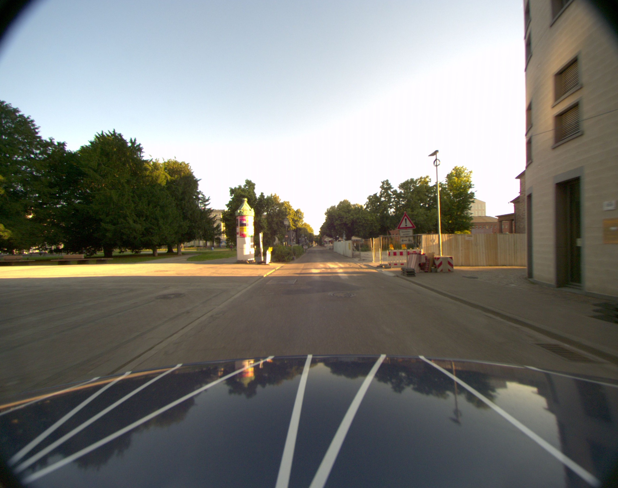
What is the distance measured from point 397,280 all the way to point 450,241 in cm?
594

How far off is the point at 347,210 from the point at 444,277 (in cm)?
3944

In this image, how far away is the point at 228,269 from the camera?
14.3 meters

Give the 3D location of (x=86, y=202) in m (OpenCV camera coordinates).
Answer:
(-26.43, -5.16, 25.62)

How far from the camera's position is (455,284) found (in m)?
8.32

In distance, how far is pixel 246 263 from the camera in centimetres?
1722

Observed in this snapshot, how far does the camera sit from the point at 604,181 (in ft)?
16.8

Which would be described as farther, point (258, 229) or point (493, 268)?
point (258, 229)

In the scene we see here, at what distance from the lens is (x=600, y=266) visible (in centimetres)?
521

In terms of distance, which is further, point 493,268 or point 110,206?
point 110,206

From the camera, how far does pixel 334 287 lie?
8.30m

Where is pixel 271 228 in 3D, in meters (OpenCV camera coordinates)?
(-10.54, -4.93, 58.55)

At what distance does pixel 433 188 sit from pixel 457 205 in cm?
1257

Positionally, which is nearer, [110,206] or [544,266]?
[544,266]

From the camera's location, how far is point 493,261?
43.6 feet

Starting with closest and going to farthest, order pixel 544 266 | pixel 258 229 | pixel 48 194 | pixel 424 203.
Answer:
pixel 544 266
pixel 48 194
pixel 258 229
pixel 424 203

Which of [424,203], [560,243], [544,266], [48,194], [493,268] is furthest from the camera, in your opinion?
[424,203]

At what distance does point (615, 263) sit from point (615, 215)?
1100 millimetres

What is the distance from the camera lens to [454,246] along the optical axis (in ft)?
44.1

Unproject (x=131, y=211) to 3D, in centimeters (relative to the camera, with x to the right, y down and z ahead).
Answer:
(-1908, -375, 2321)

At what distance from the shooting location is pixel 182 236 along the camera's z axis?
32.6 metres

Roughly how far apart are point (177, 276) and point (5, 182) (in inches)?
861

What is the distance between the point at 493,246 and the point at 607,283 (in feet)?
30.7
